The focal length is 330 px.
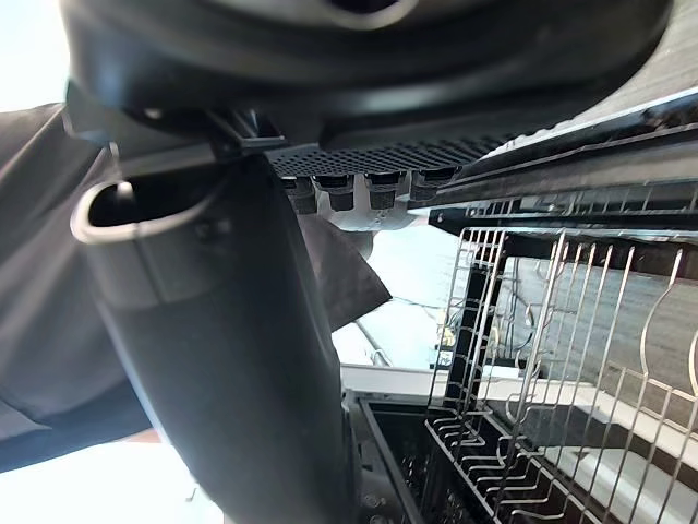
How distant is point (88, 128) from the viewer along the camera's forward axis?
1.92 inches

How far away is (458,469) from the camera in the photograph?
48.1cm

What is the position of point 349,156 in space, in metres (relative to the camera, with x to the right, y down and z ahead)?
(-0.001, -0.025, 0.074)

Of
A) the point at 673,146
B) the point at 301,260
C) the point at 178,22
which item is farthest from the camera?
the point at 673,146

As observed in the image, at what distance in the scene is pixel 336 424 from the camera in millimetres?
76

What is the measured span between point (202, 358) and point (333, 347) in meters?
0.039

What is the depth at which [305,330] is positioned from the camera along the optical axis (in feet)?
0.212

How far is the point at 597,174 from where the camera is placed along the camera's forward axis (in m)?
0.184

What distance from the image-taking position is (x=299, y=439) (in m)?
0.067

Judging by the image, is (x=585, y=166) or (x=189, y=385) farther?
(x=585, y=166)

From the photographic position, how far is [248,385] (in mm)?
58

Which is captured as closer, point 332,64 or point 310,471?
point 332,64

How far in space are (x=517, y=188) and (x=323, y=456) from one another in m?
0.240

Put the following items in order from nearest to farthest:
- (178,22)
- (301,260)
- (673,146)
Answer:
1. (178,22)
2. (301,260)
3. (673,146)

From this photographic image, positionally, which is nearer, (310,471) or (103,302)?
(103,302)

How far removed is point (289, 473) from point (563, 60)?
84 mm

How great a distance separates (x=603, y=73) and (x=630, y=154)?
16.7 cm

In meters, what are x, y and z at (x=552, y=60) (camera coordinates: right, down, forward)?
(0.026, -0.027, 0.042)

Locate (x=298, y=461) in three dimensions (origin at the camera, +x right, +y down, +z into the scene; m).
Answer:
(-0.011, 0.040, 0.068)

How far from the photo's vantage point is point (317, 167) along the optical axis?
8.1cm

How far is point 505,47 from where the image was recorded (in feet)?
0.134
